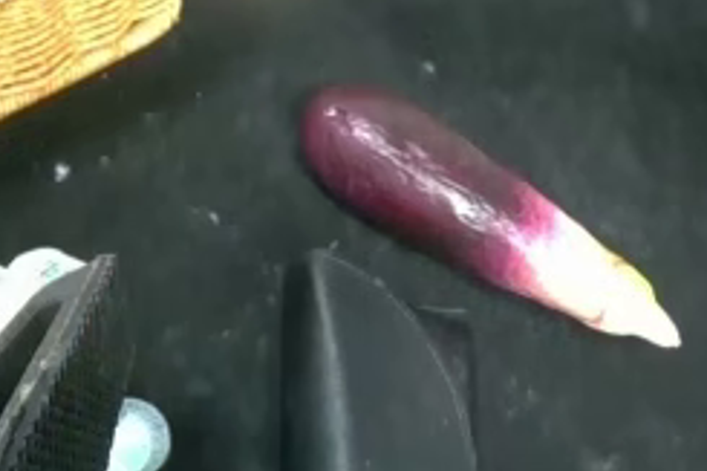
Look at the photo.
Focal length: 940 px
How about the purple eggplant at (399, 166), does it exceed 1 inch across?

yep

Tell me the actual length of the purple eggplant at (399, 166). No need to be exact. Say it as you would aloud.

six inches

